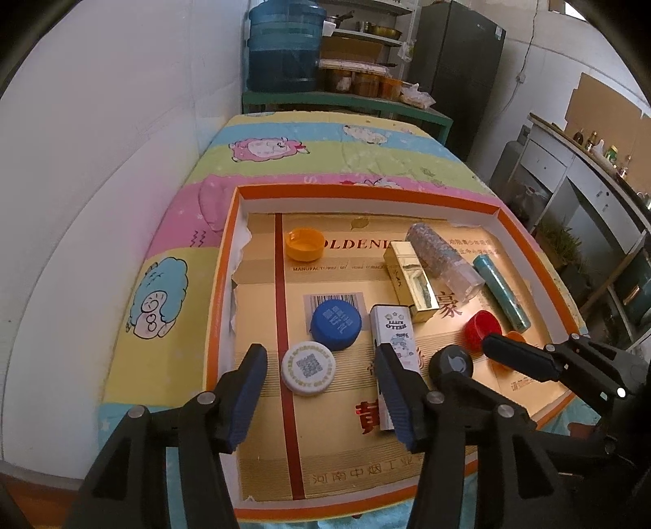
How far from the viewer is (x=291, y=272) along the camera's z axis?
0.588ft

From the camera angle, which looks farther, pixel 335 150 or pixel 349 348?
pixel 335 150

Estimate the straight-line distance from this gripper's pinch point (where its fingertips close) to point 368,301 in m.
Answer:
0.055

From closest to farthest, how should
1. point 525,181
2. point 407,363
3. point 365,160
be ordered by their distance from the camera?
point 407,363
point 365,160
point 525,181

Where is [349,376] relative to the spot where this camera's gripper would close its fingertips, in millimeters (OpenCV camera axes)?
(16, 19, 8)

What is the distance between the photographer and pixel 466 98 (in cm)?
132.3

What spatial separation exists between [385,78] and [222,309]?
3.383 ft

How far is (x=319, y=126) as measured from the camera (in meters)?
0.428

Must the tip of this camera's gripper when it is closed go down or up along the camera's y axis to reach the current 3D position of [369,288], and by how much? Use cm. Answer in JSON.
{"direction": "up", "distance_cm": 3.1}

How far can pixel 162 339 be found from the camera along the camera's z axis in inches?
5.48

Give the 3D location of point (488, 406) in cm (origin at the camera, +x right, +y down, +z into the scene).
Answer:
(7.9, 5.9, 9.0)

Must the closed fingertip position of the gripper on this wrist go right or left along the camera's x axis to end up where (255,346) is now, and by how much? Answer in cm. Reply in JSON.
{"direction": "left", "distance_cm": 3.2}

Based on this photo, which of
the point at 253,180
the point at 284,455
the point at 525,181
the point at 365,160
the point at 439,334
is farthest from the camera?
the point at 525,181

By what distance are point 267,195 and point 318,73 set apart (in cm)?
83.5

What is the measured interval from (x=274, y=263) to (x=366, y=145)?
317mm

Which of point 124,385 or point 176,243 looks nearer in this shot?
point 124,385

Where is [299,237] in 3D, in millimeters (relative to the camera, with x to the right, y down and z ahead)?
(-17, -36, 191)

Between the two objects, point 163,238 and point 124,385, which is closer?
point 124,385

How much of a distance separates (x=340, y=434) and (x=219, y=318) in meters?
0.093

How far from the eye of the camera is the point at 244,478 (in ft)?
0.316

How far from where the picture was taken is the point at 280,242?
200mm

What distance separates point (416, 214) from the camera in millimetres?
241

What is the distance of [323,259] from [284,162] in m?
0.190

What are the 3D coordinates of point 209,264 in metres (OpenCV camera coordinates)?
(-0.088, -0.015, 0.182)

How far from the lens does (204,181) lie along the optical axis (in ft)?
0.862

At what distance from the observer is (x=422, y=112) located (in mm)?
742

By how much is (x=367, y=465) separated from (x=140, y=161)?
11.75 inches
